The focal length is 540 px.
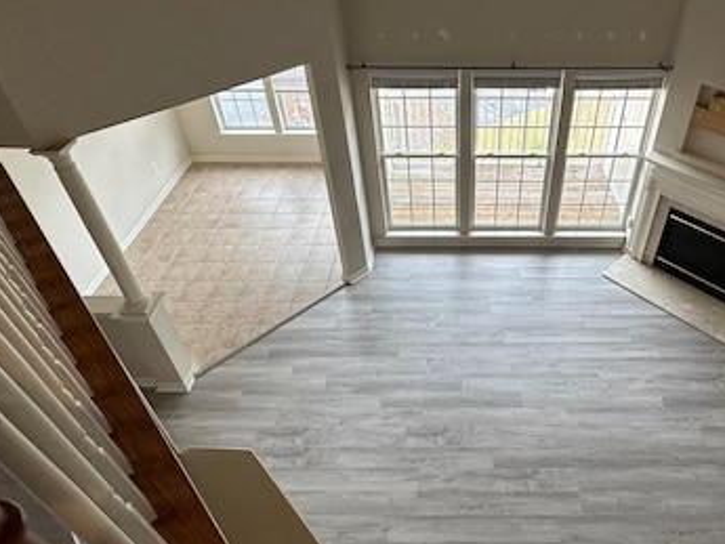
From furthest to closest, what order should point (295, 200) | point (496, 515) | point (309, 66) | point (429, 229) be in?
point (295, 200)
point (429, 229)
point (309, 66)
point (496, 515)

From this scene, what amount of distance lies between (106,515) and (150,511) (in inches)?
12.9

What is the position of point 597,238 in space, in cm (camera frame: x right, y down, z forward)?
(264, -38, 559)

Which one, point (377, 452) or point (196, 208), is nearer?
point (377, 452)

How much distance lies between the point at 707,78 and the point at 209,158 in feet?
21.3

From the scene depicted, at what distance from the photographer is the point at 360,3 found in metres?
4.38

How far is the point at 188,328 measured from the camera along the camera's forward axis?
544cm

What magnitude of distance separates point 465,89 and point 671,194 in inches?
86.1

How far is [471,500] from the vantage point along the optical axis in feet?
12.3

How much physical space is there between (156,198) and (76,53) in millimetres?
4228

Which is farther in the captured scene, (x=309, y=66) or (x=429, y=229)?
(x=429, y=229)

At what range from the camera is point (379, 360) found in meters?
4.82

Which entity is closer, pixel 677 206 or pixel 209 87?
pixel 209 87

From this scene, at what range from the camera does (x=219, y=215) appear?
705 centimetres

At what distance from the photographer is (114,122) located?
365 centimetres

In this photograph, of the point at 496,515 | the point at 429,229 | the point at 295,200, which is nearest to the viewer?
the point at 496,515

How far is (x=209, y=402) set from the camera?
4698 millimetres

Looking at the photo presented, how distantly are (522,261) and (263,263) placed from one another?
282 centimetres

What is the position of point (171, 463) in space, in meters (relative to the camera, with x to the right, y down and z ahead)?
(-0.38, 0.40, 1.26)

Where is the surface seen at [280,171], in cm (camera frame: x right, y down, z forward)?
(-105, -144, 785)

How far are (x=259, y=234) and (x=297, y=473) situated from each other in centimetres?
326

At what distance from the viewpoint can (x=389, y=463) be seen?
159 inches

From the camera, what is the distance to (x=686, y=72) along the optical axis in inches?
161
